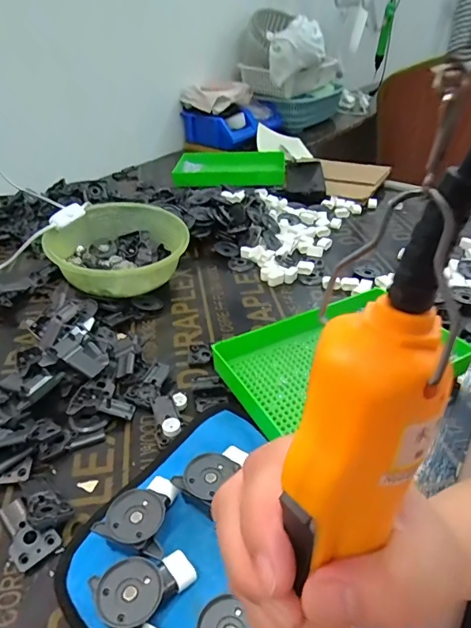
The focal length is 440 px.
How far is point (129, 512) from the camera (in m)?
0.336
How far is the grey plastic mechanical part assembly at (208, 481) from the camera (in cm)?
37.5
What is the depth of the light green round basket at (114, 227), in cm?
63.8
